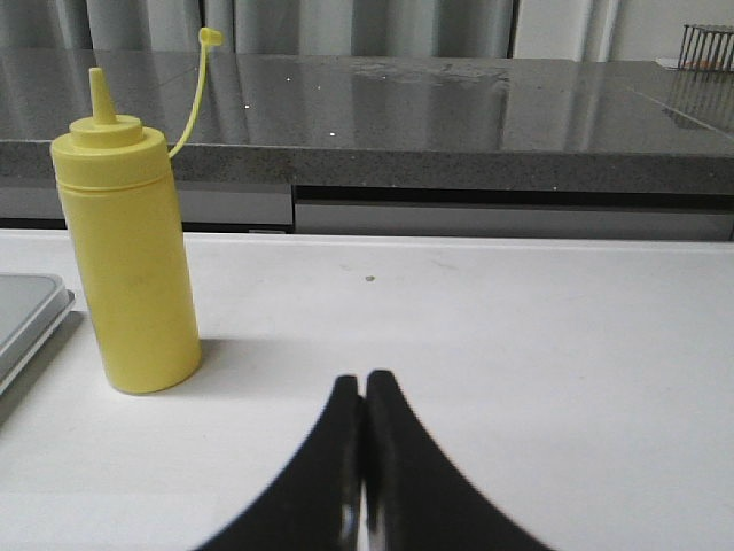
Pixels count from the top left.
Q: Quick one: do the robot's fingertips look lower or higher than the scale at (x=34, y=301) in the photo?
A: Lower
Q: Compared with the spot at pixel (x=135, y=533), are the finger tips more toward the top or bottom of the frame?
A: Top
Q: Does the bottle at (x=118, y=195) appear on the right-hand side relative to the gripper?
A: Nope
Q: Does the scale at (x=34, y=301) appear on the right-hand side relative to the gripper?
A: Nope
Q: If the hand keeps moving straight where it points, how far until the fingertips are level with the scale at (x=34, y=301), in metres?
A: About 0.270 metres
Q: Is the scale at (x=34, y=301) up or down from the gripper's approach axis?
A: Down
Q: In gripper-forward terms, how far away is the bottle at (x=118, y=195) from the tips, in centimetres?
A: About 20.6 centimetres
